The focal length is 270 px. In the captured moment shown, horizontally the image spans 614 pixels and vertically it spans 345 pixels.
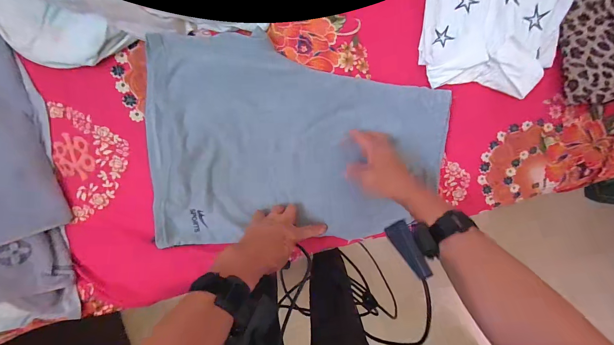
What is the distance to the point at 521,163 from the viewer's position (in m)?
0.522

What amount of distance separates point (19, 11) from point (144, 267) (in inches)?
16.79

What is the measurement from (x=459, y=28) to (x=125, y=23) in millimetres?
516

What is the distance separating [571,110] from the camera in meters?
0.507

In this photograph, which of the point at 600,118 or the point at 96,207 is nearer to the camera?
the point at 96,207

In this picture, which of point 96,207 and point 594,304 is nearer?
point 96,207

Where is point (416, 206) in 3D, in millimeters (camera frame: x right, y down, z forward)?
(140, 43, 348)

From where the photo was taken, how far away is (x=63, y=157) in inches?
17.13

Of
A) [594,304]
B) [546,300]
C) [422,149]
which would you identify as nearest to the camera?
[546,300]

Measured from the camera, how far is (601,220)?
1.187 meters

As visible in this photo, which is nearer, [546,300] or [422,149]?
[546,300]

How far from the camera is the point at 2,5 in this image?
1.273 feet

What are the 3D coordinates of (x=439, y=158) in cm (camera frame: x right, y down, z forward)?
(23.1, -2.4, 47.4)

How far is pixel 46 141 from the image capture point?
0.433 m

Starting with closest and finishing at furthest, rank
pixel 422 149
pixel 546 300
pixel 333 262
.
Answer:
pixel 546 300 < pixel 422 149 < pixel 333 262

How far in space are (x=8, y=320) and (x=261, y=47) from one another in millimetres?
581

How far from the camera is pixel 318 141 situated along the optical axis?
1.580 feet

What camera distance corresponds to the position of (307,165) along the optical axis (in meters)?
0.482

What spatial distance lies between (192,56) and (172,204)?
239mm

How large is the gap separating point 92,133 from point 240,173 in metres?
0.245

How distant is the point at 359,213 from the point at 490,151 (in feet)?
0.914

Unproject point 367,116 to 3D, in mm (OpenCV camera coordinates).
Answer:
(108, -100, 484)

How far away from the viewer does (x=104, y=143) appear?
0.444 meters
